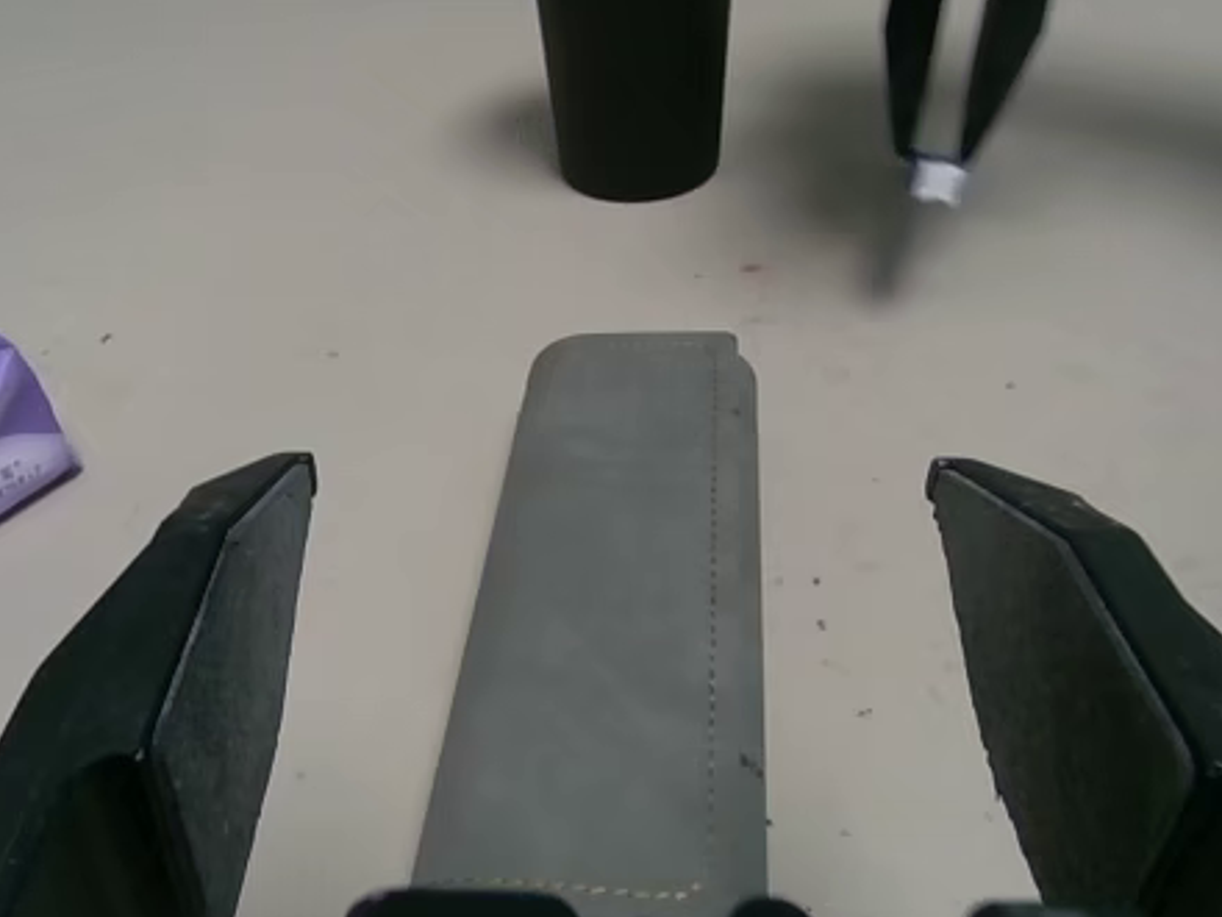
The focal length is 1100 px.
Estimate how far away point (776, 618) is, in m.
0.238
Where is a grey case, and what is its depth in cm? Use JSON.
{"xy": [601, 771], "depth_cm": 18.4}
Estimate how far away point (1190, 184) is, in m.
0.361
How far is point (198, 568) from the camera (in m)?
0.093
